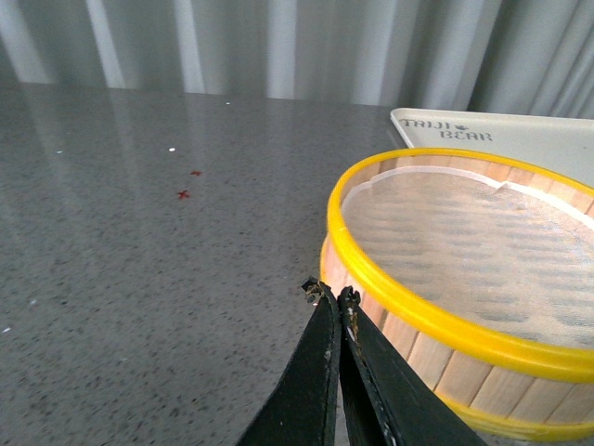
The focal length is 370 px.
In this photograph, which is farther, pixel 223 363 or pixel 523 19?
pixel 523 19

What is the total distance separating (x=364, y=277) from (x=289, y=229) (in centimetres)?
14.5

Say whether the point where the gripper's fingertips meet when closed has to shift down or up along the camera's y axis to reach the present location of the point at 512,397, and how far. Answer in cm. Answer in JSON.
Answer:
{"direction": "down", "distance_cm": 5.9}

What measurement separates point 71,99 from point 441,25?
0.614 metres

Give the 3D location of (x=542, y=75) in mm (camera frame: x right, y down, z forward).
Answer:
(401, -249, 599)

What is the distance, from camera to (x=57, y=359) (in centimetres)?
21.5

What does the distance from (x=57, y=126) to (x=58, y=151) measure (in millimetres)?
90

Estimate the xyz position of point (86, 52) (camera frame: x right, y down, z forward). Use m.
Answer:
(-0.362, -0.304, 0.634)

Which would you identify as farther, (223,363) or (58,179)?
(58,179)

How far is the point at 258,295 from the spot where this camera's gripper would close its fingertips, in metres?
0.169

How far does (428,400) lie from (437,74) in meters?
0.661

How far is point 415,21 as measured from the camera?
573mm

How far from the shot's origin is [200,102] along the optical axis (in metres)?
0.625

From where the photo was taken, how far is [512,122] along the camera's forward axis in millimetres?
619

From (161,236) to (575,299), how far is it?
1.009 ft

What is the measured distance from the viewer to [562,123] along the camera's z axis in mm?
621

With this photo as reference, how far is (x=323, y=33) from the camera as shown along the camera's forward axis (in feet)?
1.968

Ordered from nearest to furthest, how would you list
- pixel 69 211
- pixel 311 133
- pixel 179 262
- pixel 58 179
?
pixel 179 262 → pixel 69 211 → pixel 58 179 → pixel 311 133

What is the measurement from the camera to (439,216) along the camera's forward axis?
305mm

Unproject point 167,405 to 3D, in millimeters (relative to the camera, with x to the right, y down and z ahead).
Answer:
(-68, 94, 195)

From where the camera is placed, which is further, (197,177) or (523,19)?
(523,19)

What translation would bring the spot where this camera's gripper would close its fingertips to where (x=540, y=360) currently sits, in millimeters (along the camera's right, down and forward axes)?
(96, 35, 55)

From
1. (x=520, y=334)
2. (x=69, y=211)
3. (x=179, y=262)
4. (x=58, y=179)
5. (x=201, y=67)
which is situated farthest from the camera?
(x=201, y=67)

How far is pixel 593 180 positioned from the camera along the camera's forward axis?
0.457 metres

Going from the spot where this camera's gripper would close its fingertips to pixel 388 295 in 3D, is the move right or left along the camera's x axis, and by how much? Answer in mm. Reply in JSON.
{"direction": "right", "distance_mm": 37}

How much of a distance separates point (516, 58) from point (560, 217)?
0.426m

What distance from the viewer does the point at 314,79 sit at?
25.14 inches
